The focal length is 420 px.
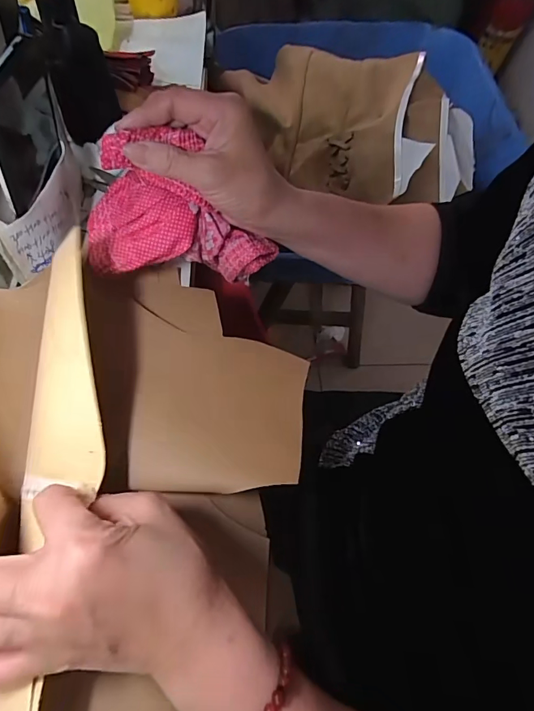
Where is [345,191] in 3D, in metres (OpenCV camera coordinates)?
(0.101, -0.220, 0.553)

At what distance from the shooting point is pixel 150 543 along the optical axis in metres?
0.203

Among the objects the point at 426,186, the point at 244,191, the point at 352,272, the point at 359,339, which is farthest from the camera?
the point at 359,339

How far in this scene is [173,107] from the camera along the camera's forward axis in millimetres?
251

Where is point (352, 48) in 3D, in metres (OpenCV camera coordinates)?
(0.168, -0.620, 0.817)

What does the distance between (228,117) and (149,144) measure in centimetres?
5.3

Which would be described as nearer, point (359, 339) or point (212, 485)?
point (212, 485)

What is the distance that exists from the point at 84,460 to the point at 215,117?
0.737 feet

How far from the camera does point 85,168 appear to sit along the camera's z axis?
15.68 inches

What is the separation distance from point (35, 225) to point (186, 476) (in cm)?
21.4

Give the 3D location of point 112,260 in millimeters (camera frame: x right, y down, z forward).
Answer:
(-116, -71, 295)

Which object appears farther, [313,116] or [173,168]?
[313,116]

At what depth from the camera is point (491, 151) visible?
70.3 cm

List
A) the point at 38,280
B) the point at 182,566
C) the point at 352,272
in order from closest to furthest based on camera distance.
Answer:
the point at 182,566, the point at 38,280, the point at 352,272

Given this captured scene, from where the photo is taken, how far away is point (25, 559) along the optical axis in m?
0.185

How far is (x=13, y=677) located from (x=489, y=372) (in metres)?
0.260

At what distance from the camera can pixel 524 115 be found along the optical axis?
1489mm

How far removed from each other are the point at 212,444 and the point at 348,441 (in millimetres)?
159

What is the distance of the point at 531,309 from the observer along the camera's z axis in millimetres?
207

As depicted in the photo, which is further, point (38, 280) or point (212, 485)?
point (38, 280)

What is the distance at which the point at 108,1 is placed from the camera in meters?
0.474

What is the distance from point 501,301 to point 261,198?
0.151 metres

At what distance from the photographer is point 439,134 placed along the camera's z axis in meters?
0.509
